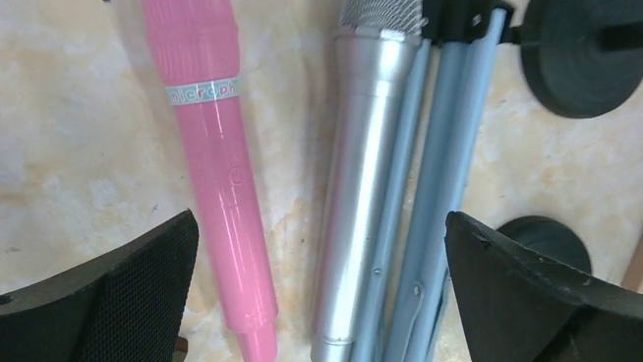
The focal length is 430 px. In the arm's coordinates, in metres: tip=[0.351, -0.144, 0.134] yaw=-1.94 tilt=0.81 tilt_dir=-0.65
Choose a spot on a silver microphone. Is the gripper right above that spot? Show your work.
Silver microphone: at (379, 30)
Going straight down, the gripper lands at: (270, 181)
Gap right in the picture: about 0.049 m
Gap up in the picture: about 0.082 m
Picture right, in the arm's axes = (cos(yaw), sin(yaw)) = (cos(-1.94), sin(-1.94)) = (-0.361, -0.933)
Picture up, in the arm's axes = (-sin(yaw), cos(yaw)) = (0.933, -0.361)
Move = gap right * picture right + gap up * picture up = 0.049 * (-0.361, -0.933) + 0.082 * (0.933, -0.361) = (0.059, -0.075) m
Target = tip + move = (0.351, -0.144) + (0.059, -0.075) = (0.410, -0.219) m
Distance to move = sqrt(0.059^2 + (-0.075)^2) = 0.095 m
Lined up (within 0.02 m)? 0.095 >= 0.02, so no
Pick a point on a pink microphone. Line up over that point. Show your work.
Pink microphone: at (188, 10)
Going straight down, the gripper lands at: (270, 181)
Gap right in the picture: about -0.044 m
Gap up in the picture: about 0.086 m
Picture right, in the arm's axes = (cos(yaw), sin(yaw)) = (cos(-1.94), sin(-1.94)) = (-0.361, -0.933)
Picture up, in the arm's axes = (-sin(yaw), cos(yaw)) = (0.933, -0.361)
Move = gap right * picture right + gap up * picture up = -0.044 * (-0.361, -0.933) + 0.086 * (0.933, -0.361) = (0.096, 0.010) m
Target = tip + move = (0.351, -0.144) + (0.096, 0.010) = (0.447, -0.134) m
Distance to move = sqrt(0.096^2 + 0.010^2) = 0.097 m
Lined up before moving (within 0.02 m)? 0.097 >= 0.02, so no
